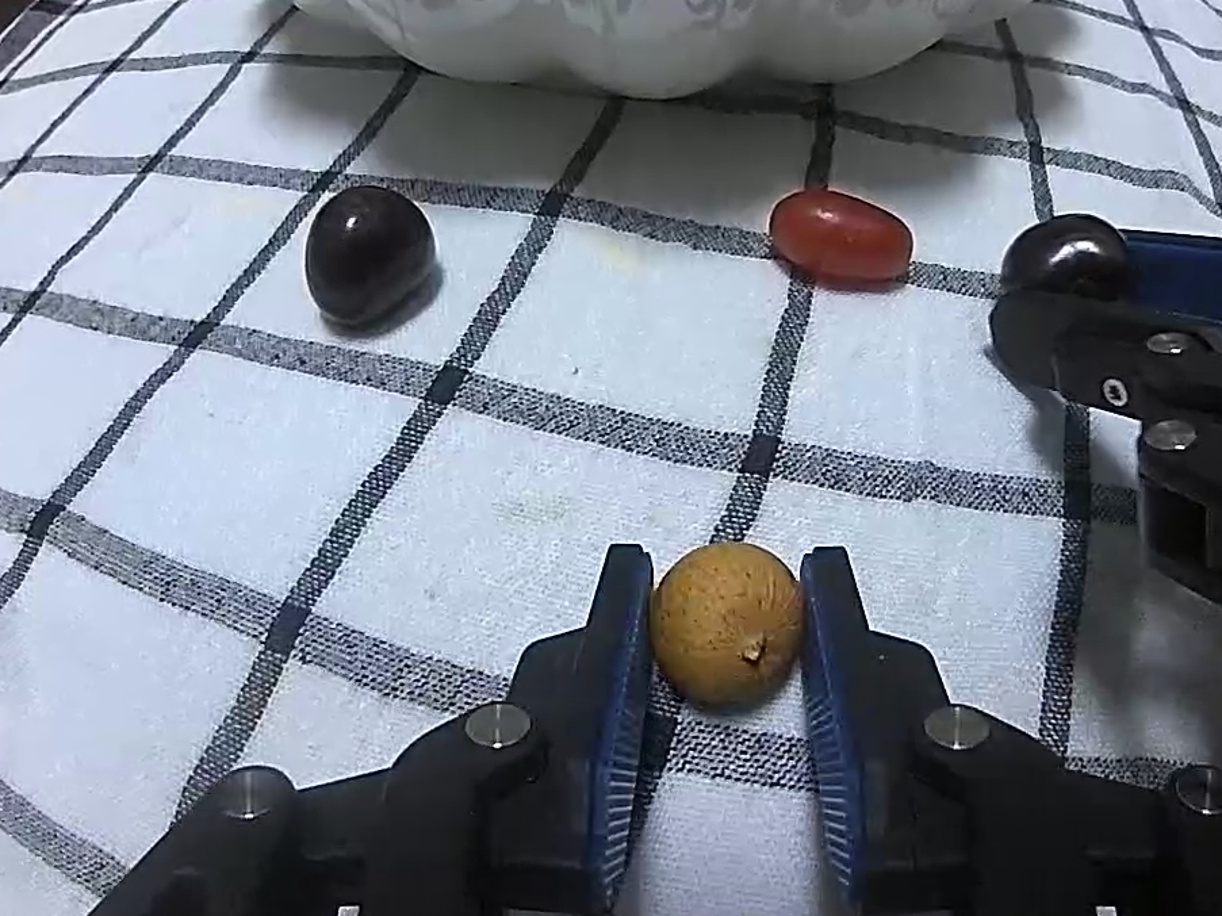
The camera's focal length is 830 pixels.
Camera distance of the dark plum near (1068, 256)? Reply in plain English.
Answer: Relative to the camera, the dark plum near (1068, 256) sits at a depth of 6.0in.
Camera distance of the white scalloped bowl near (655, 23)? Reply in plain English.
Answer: Relative to the camera, the white scalloped bowl near (655, 23) sits at a depth of 6.1in.
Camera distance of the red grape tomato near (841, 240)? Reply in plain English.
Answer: Relative to the camera, the red grape tomato near (841, 240) sits at a depth of 6.6in.
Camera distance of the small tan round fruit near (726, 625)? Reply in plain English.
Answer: Relative to the camera, the small tan round fruit near (726, 625) sits at a depth of 4.0in.
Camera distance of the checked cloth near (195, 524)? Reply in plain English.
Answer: Relative to the camera, the checked cloth near (195, 524) sits at a depth of 5.0in.
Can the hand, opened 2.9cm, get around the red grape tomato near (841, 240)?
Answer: yes
